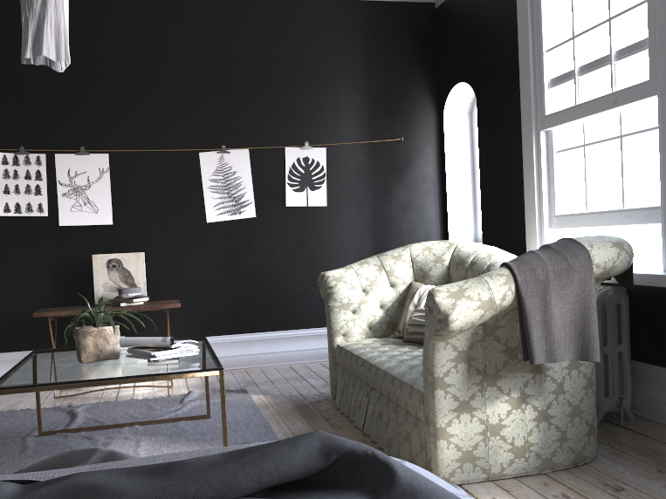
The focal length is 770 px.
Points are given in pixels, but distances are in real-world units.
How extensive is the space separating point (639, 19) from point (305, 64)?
12.3ft

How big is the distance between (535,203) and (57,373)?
3496 mm

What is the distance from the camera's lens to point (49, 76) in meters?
7.06

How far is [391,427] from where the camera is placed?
4.15 meters

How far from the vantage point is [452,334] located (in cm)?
339

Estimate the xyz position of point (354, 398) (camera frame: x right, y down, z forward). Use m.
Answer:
(0.14, 0.96, 4.97)

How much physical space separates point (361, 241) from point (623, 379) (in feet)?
11.7

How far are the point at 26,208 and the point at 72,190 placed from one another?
41 centimetres

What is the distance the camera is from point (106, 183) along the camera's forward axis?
7.16 m

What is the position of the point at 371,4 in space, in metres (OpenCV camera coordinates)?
(0.38, -2.41, 7.71)

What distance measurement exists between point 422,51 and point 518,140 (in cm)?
207

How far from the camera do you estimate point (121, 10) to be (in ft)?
23.6

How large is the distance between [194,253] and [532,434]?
14.5 ft

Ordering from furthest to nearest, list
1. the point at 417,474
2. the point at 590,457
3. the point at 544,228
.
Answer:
1. the point at 544,228
2. the point at 590,457
3. the point at 417,474

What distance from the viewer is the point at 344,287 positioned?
18.9ft

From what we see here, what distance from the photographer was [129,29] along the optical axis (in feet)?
23.6

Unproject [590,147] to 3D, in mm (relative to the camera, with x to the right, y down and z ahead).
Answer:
(1718, -678, 5118)

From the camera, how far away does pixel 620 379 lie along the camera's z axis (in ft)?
15.2

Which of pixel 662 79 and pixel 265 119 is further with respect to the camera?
pixel 265 119

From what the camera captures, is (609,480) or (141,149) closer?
(609,480)

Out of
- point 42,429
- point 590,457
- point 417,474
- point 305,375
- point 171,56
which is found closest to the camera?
point 417,474

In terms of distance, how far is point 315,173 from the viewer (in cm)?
757

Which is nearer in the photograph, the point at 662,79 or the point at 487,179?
the point at 662,79
